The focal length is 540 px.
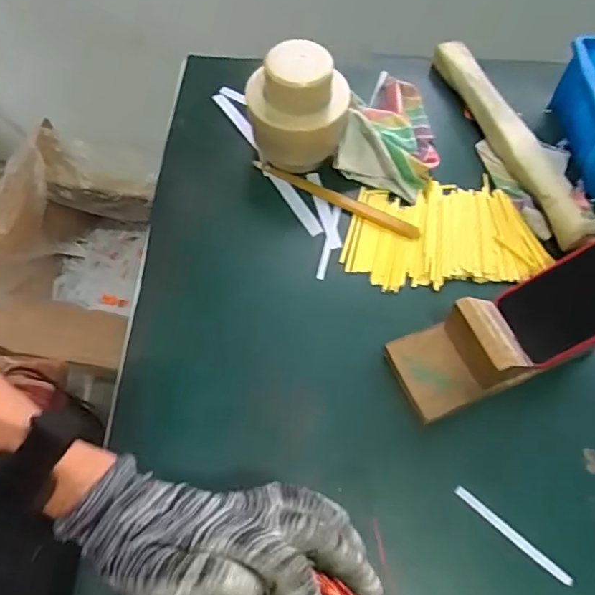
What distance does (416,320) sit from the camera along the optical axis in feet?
1.78

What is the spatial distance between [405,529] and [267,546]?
0.758ft

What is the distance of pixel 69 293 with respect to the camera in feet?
3.78

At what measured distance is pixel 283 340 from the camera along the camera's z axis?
0.54m

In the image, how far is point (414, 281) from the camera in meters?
0.57

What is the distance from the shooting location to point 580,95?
2.041 ft

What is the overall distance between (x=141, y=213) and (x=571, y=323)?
2.621ft

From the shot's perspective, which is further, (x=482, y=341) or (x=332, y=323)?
(x=332, y=323)

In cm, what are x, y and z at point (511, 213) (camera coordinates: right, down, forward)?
(24.4, -9.5, 60.8)

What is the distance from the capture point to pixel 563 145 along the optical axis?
672 mm

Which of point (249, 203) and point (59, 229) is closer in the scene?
point (249, 203)

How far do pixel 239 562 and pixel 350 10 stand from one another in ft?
5.51

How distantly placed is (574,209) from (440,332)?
218 millimetres

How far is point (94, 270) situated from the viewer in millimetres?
1170

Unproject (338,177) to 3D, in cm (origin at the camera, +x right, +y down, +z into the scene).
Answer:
(4.9, -14.3, 63.4)

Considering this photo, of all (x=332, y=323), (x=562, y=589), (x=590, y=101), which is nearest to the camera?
(x=562, y=589)

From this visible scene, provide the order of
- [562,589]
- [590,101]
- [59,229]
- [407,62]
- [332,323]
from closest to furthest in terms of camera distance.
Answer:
[562,589] → [332,323] → [590,101] → [407,62] → [59,229]

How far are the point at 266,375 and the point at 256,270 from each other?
0.12 metres

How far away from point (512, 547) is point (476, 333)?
0.18 metres

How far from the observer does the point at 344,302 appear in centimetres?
55.5

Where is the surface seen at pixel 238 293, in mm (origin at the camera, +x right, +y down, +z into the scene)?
(-62, -4, 559)

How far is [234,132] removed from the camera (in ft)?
2.15
